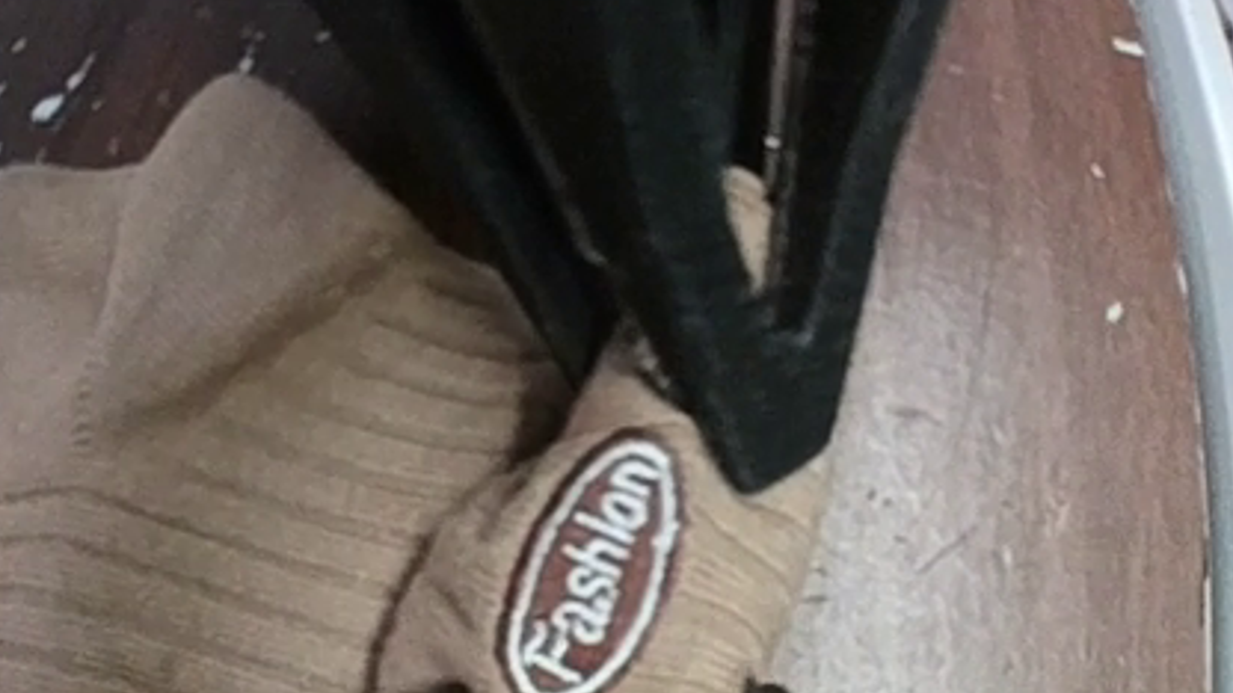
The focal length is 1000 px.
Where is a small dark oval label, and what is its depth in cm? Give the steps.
Position in the image: (594, 567)
Endpoints: (529, 547), (661, 600)
Size in pixels = √((661 − 529)² + (600 − 547)²) = 142 px
Actual size ≈ 1.3 cm
Distance from the camera = focal length × actual size / size in pixels = 1000 × 1.3 / 142 = 9.2 cm
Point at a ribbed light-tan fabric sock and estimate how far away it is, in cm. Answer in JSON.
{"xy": [69, 493], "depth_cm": 11.2}
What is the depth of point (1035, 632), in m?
0.113
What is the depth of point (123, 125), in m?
0.141
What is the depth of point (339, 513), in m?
0.111
